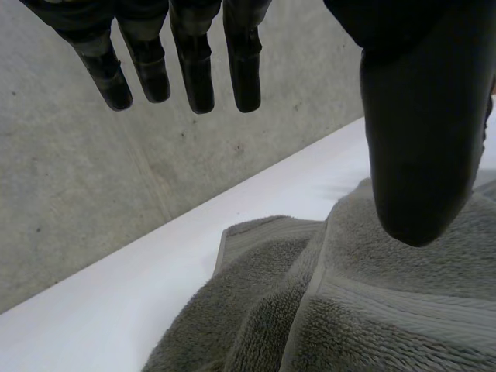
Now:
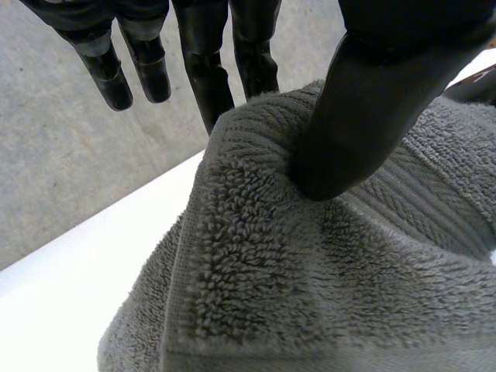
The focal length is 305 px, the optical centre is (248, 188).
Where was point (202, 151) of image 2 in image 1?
[219, 195]
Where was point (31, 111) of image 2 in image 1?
[19, 141]
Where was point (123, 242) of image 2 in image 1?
[107, 316]
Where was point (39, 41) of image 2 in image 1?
[40, 63]
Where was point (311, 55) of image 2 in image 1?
[343, 92]
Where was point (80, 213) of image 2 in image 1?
[67, 266]
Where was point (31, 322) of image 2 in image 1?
out of view
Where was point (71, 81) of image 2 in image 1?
[72, 109]
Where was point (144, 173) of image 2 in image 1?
[149, 219]
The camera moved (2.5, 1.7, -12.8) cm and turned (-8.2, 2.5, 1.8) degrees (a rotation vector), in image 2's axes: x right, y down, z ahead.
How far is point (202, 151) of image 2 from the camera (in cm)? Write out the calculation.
In image 1: (219, 195)
Lens distortion: small
With the camera's turn undone = (219, 195) rotated by (8.2, -2.5, -1.8) degrees = (205, 152)
Shift in x = 205 - 202 = 3 px, too small to triangulate
Depth by eye ≈ 80.6 cm
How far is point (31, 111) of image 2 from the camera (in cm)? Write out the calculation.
In image 1: (19, 141)
Lens distortion: small
With the camera's turn undone = (19, 141) rotated by (8.2, -2.5, -1.8) degrees = (-13, 100)
Shift in x = -13 - 31 = -44 px
Pixels from centre = -13 - 248 = -261 px
Depth = (focal length * move right - pixels from centre * move ahead) / shift = (305 * 2.5 - (-261) * (-12.8)) / (-44) = (762.5 - 3340.8) / (-44) = -2578.3 / (-44) = 58.6 cm
